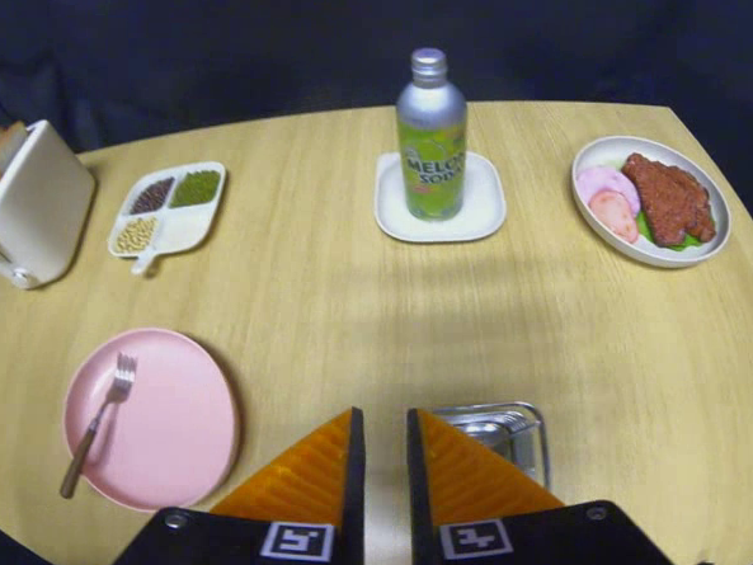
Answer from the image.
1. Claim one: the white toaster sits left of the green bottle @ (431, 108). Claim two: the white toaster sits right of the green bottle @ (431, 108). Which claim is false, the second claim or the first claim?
the second claim
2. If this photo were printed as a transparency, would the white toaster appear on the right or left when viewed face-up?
left
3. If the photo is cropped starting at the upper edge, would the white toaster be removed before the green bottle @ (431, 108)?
no
